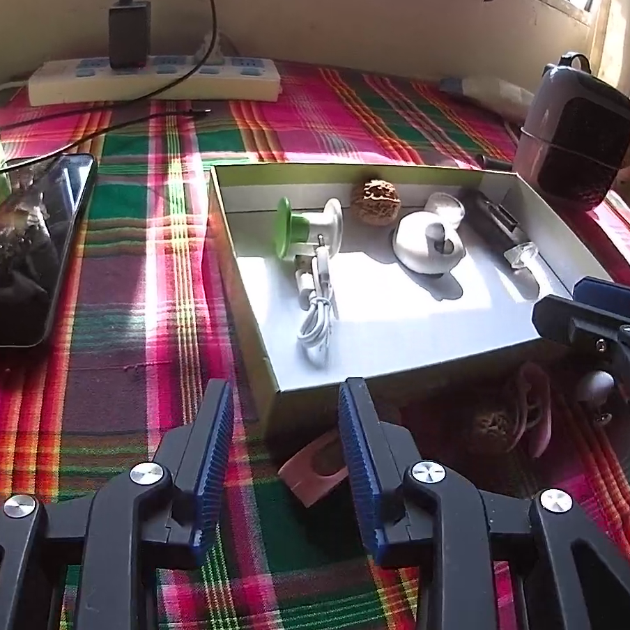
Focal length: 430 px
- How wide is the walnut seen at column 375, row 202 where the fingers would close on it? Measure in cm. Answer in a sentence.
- The physical width of the walnut seen at column 375, row 202 comes out to 3.1 centimetres.
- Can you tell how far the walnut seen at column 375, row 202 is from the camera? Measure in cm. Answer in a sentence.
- In this image, the depth of the walnut seen at column 375, row 202 is roughly 25.4 centimetres.
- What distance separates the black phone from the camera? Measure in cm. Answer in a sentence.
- In this image, the depth of the black phone is roughly 18.1 centimetres.
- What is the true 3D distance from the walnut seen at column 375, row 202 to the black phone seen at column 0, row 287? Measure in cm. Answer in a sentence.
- A string stretched from the walnut seen at column 375, row 202 to the black phone seen at column 0, row 287 would measure 21.6 centimetres.
